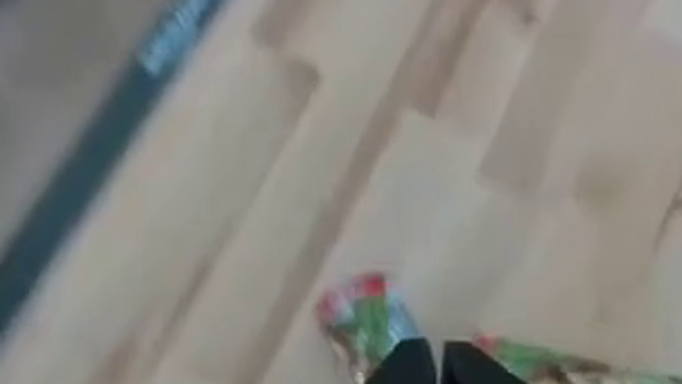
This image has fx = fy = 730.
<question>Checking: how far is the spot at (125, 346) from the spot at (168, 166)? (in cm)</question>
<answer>approximately 8.5 centimetres</answer>
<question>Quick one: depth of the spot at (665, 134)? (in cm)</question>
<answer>approximately 34.6 centimetres</answer>
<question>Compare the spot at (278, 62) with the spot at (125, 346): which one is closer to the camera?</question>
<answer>the spot at (125, 346)</answer>
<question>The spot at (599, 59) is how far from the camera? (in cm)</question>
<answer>approximately 36.3 centimetres</answer>
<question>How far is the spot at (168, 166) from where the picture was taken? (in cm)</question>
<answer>approximately 34.3 centimetres</answer>
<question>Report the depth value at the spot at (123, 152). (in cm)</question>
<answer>approximately 34.6 centimetres</answer>
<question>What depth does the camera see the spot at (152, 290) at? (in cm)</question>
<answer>approximately 32.0 centimetres</answer>
